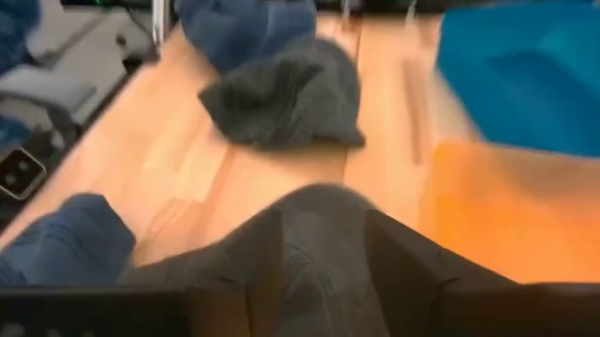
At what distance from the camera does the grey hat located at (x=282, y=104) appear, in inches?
14.0 inches.
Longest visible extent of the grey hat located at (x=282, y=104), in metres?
0.186 metres.
